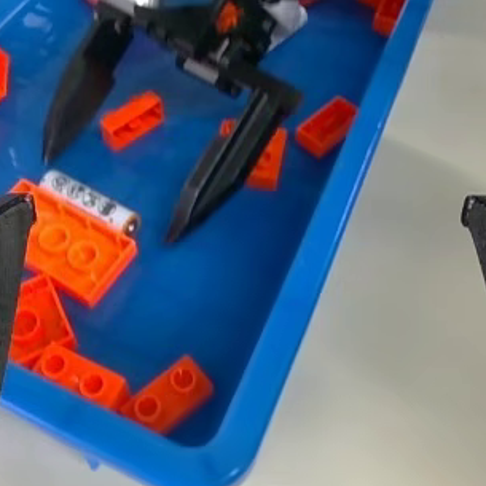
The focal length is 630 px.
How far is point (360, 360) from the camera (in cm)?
21.8
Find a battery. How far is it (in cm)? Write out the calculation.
Position in the image: (62, 185)
Edges: (45, 175), (138, 227)
Span in pixels = √((138 - 45)² + (227 - 175)²) = 107 px
Real span ≈ 4.4 cm
Distance from the camera = focal length · real span / span in pixels = 630 · 4.4 / 107 = 25.9 cm
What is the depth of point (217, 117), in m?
0.290
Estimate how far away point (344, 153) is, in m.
0.209
